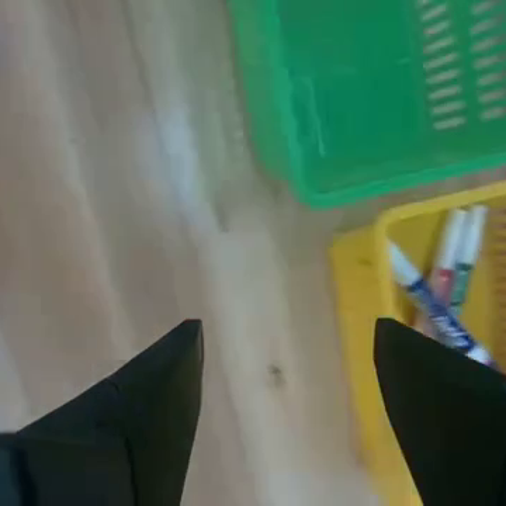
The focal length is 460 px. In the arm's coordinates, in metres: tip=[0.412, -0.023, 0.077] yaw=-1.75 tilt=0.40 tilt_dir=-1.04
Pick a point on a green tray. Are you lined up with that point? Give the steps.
Green tray: pixel (398, 85)
Spot straight below the gripper: (203, 278)
Offset right in the image ≈ 0.094 m
Offset up in the image ≈ 0.087 m
Image right, in the arm's axes = (cos(yaw), sin(yaw)) = (cos(-1.75), sin(-1.75)) = (-0.178, -0.984)
Image up, in the arm's axes = (-sin(yaw), cos(yaw)) = (0.984, -0.178)
Move = offset right · image right + offset up · image up = 0.094 · (-0.178, -0.984) + 0.087 · (0.984, -0.178) = (0.069, -0.108) m
Target = tip + move = (0.412, -0.023) + (0.069, -0.108) = (0.481, -0.131) m
Length of the move = √(0.069² + (-0.108)²) = 0.128 m
Lined up (within 0.02 m)? 0.128 ≥ 0.02, so no
